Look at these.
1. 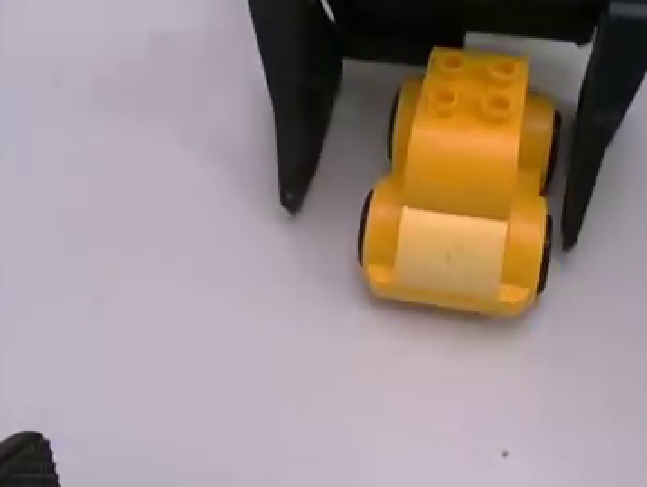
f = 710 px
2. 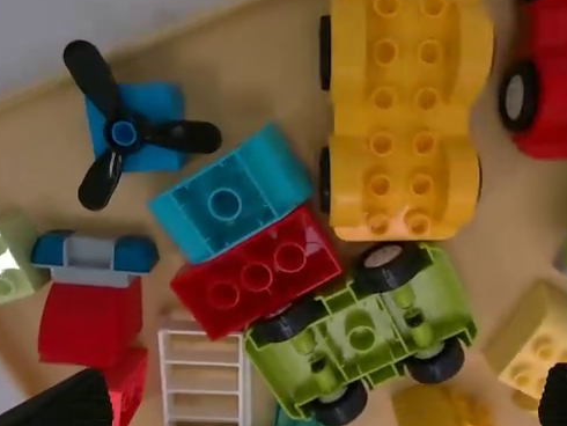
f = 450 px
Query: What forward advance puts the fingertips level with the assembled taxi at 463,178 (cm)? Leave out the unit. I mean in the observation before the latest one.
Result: 11.9
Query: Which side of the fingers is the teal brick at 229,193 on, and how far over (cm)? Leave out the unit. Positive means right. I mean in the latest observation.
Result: -3.8
